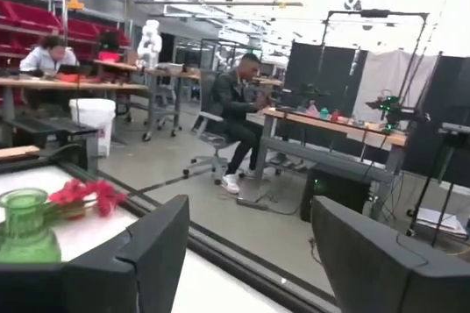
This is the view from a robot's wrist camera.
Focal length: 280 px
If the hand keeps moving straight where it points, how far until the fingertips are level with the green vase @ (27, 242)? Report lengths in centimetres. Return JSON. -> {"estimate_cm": 17.7}
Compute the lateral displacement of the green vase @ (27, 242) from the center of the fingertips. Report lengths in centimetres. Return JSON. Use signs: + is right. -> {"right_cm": -24.2}
